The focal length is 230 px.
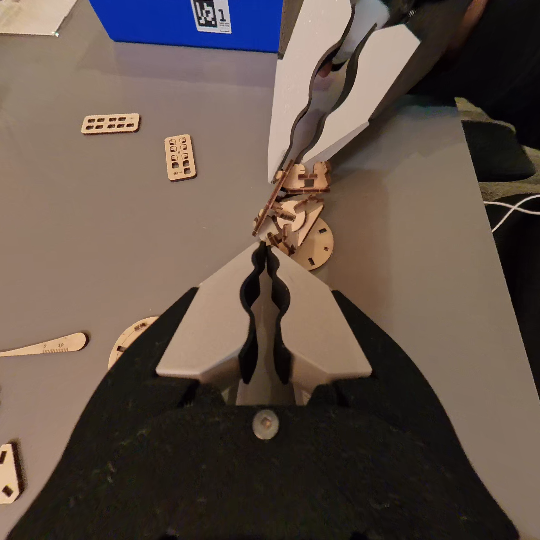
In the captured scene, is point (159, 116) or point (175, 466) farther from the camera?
point (159, 116)

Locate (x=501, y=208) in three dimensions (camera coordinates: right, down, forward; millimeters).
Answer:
(240, -64, 236)

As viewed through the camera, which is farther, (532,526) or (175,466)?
(532,526)

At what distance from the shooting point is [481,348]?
6.13 inches

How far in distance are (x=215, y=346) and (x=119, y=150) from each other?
238 millimetres

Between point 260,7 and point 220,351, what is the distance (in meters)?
0.345

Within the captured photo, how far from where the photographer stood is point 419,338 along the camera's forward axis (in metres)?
0.157

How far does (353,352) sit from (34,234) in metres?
0.250

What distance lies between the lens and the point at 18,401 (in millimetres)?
140

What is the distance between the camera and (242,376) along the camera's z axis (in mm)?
74

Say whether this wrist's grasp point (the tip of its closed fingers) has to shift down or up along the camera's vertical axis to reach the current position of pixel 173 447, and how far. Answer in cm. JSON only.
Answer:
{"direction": "down", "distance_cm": 5.1}

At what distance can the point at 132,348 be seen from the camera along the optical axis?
2.80 inches

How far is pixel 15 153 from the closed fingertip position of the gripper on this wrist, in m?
0.267

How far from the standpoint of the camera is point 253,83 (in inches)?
10.10

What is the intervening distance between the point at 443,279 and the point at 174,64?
363mm

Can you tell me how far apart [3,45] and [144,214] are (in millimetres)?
327

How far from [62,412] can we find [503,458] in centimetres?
26.5

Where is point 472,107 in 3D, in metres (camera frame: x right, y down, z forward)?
(0.966, -0.779, 1.083)

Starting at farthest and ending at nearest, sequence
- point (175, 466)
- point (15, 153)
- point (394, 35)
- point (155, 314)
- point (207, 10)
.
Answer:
point (207, 10), point (15, 153), point (155, 314), point (394, 35), point (175, 466)

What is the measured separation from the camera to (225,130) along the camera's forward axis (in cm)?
23.0

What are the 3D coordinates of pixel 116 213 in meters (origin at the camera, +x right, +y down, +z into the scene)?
(-0.130, -0.048, 0.192)

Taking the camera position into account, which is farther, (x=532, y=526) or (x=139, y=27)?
(x=139, y=27)

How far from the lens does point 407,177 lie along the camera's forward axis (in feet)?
0.687

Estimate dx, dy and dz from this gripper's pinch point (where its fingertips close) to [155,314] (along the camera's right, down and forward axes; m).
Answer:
(-0.082, 0.046, 0.009)

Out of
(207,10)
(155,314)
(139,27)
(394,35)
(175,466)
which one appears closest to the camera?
(175,466)

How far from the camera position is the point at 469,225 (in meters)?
0.191

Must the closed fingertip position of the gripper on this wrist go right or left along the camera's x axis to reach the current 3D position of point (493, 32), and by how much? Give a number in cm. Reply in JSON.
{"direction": "right", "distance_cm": 17.3}
